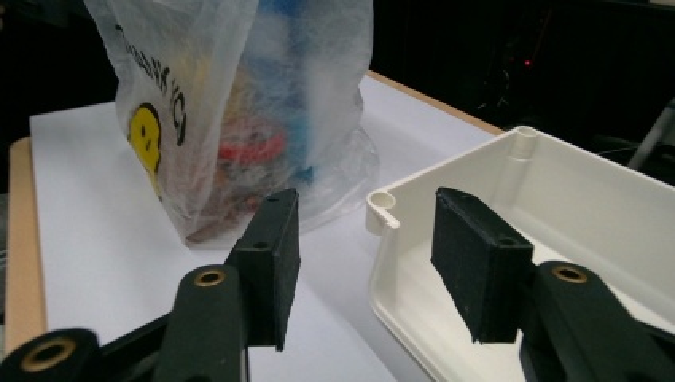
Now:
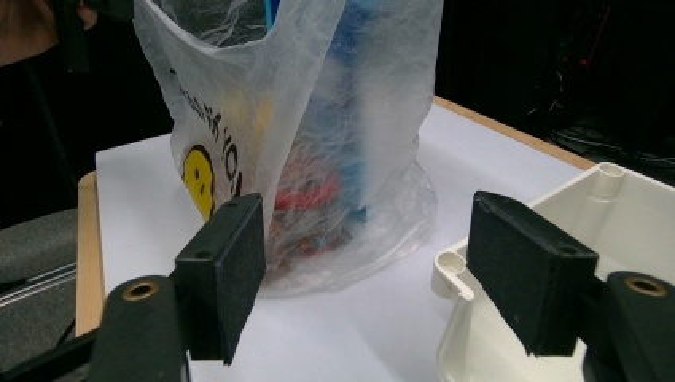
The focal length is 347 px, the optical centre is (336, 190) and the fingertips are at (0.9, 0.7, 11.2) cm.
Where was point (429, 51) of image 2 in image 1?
[363, 5]
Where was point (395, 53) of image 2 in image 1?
[333, 4]
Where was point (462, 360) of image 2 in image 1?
[393, 293]
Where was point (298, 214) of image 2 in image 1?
[244, 165]
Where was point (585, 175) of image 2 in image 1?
[504, 136]
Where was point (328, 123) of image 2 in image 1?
[270, 70]
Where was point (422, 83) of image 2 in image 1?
[359, 37]
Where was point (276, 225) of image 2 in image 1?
[221, 175]
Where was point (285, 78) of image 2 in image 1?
[225, 15]
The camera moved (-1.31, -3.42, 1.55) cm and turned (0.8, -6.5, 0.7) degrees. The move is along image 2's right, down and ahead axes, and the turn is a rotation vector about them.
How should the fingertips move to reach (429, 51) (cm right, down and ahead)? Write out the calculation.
Match in image 1: (363, 5)
Lens distortion: small
Without the rotation = (363, 5) rotated by (-0.8, 6.5, -0.7) degrees = (401, 8)
Shift in y = 8 - 51 = -43 px
Pixels from centre = 8 - 190 = -182 px
Depth = (focal length * move down - pixels from centre * move ahead) / shift = (347 * (-3.42) - (-182) * 1.55) / (-43) = (-1186.74 - (-282.1)) / (-43) = -904.64 / (-43) = 21.0 cm
Right of the camera = (x - centre x) * depth / focal length = (429 - 336) * 21.0 / 347 = 5.6 cm
Down from the camera = (y - centre y) * depth / focal length = (51 - 190) * 21.0 / 347 = -8.4 cm
From the fingertips = (right, down, depth) - fingertips = (5.6, -8.4, 21.0) - (0.9, 0.7, 11.2) = (4.7, -9.1, 9.8) cm
Between the fingers? no
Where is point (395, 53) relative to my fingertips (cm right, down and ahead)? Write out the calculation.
Match in image 1: (333, 4)
Lens distortion: small
Without the rotation = (333, 4) rotated by (-0.8, 6.5, -0.7) degrees = (370, 9)
Shift in y = 9 - 53 = -44 px
Pixels from centre = 9 - 190 = -181 px
Depth = (focal length * move down - pixels from centre * move ahead) / shift = (347 * (-3.42) - (-181) * 1.55) / (-44) = (-1186.74 - (-280.55)) / (-44) = -906.19 / (-44) = 20.6 cm
Right of the camera = (x - centre x) * depth / focal length = (395 - 336) * 20.6 / 347 = 3.5 cm
Down from the camera = (y - centre y) * depth / focal length = (53 - 190) * 20.6 / 347 = -8.1 cm
From the fingertips = (right, down, depth) - fingertips = (3.5, -8.1, 20.6) - (0.9, 0.7, 11.2) = (2.6, -8.8, 9.4) cm
Between the fingers? no
